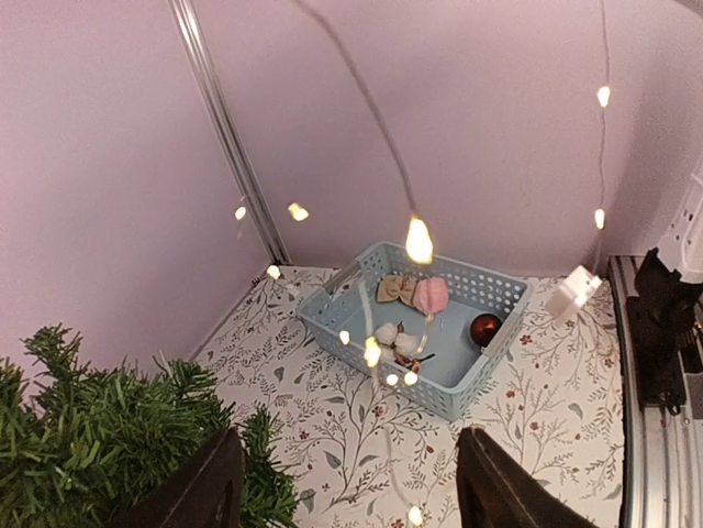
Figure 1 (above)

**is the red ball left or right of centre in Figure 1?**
right

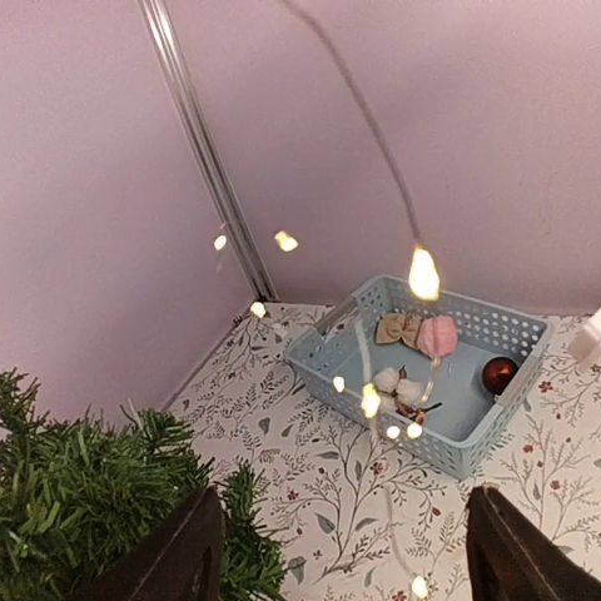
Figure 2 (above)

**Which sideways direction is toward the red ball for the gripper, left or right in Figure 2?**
right

